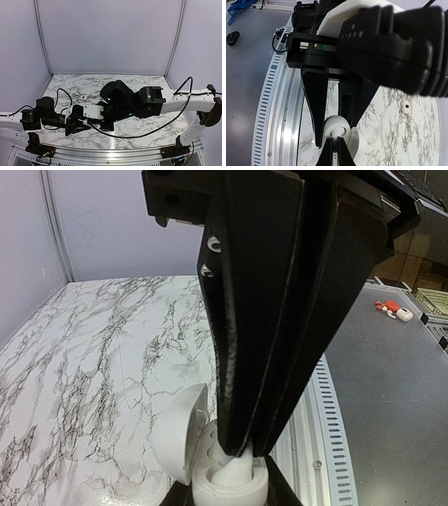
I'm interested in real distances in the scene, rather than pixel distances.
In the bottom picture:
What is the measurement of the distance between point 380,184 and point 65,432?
1.465ft

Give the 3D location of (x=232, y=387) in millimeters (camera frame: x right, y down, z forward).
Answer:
(1, 11, 58)

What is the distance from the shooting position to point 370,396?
357mm

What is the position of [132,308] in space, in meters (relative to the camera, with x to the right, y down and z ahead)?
(-0.247, -0.089, 0.574)

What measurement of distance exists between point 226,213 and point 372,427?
1.268 ft

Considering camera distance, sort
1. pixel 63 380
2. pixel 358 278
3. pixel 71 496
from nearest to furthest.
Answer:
pixel 358 278 < pixel 71 496 < pixel 63 380

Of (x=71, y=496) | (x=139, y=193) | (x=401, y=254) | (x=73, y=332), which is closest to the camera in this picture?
(x=71, y=496)

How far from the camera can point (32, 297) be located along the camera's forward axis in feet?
1.966

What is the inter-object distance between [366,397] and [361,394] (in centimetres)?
1.1

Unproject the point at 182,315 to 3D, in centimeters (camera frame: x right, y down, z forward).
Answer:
(-10.6, -6.1, 53.8)

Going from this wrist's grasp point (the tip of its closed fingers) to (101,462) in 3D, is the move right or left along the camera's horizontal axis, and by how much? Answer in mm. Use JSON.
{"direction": "left", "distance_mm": 181}

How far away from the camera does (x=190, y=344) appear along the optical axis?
0.461 m

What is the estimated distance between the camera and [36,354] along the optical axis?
443 millimetres

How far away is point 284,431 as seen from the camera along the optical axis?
12.47 inches

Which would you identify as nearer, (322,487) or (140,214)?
(322,487)

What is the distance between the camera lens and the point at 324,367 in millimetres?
414

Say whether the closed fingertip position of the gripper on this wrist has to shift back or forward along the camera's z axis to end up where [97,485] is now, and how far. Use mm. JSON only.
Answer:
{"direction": "forward", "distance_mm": 152}

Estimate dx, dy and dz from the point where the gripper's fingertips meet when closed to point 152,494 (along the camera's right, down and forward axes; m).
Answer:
(-0.097, 0.137, 0.153)

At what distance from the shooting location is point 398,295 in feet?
2.097

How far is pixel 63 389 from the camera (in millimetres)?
369

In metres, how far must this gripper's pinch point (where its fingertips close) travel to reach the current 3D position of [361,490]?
0.269

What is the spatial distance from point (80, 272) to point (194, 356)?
0.692 metres

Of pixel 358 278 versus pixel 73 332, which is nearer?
pixel 358 278

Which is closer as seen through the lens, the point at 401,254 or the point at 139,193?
the point at 139,193

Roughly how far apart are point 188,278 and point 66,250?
1.723 ft

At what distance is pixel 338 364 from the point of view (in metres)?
0.418

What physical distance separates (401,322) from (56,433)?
2.669ft
